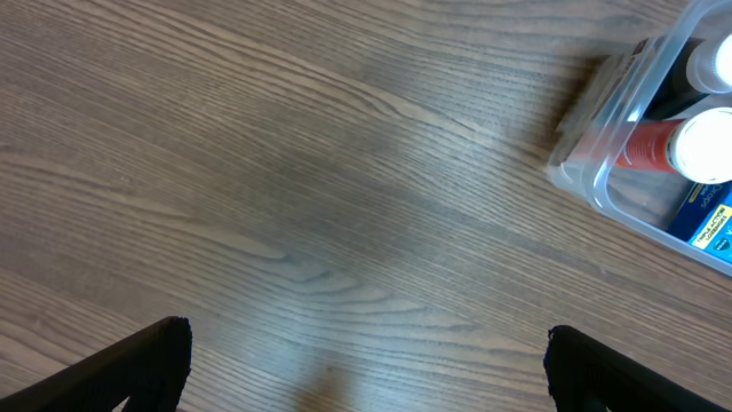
From where this photo was taken, how far away is the spot at (x=231, y=263)? (in mm) Answer in a sentence.
Answer: It's roughly 338 millimetres from the lens.
Compute the depth of the spot at (x=550, y=147) in camera coordinates. (in mm) Tell me briefly.
Answer: 306 millimetres, roughly.
For this image, is the spot at (x=490, y=153) less than 150 millimetres away from the camera?
Answer: No
Report the point-to-point distance between the spot at (x=231, y=263) and the spot at (x=550, y=147). (in mm) Tell me briefly.
Answer: About 295 millimetres.
I want to know how far the spot at (x=448, y=246) is from the camera. (in mm) Tell me briefly.
Answer: Roughly 324 millimetres.
From the camera's point of view, is the spot at (x=294, y=277) more than 510 millimetres away?
Answer: No
